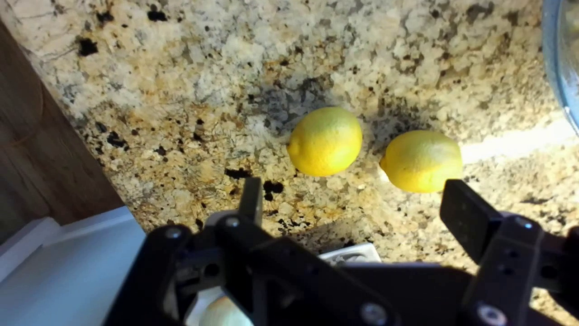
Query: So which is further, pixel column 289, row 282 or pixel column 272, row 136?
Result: pixel column 272, row 136
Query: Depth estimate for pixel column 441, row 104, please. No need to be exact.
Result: roughly 32 centimetres
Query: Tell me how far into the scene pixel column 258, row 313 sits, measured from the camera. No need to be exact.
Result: roughly 10 centimetres
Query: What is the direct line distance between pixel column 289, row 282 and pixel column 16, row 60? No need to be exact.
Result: roughly 169 centimetres
